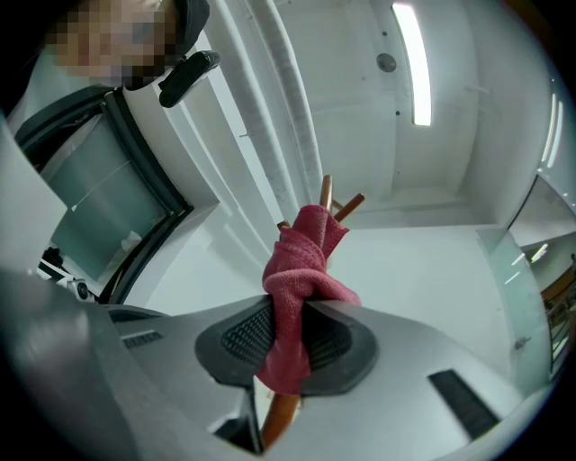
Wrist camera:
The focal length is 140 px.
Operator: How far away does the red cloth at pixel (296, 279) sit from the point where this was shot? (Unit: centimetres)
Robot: 9.3 cm
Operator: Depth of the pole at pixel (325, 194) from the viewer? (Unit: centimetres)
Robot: 31.8 cm
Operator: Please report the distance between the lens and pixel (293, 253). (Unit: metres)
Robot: 0.103 m
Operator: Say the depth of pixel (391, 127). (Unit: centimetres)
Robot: 121.3 cm
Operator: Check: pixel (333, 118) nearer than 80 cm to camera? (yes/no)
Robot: no
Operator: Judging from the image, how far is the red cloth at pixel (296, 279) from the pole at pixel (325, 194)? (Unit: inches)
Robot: 10.5 in
